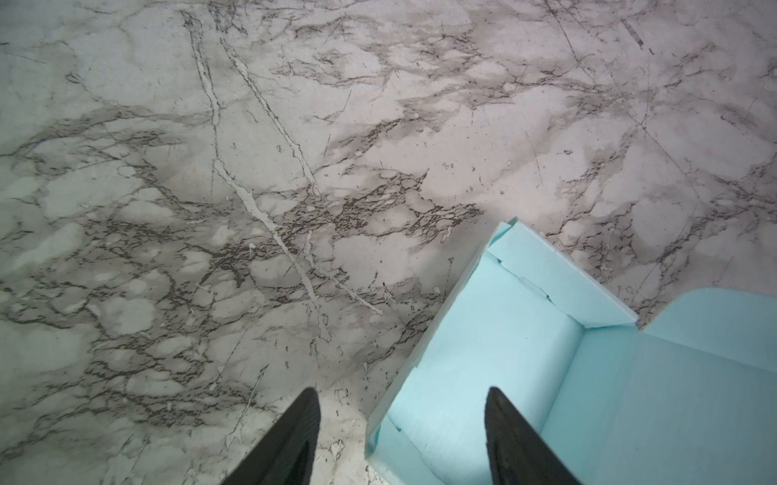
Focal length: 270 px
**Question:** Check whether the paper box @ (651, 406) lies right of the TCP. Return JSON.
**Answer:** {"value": true}

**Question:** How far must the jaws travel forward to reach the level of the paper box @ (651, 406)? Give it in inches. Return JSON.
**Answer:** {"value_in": 1.3}

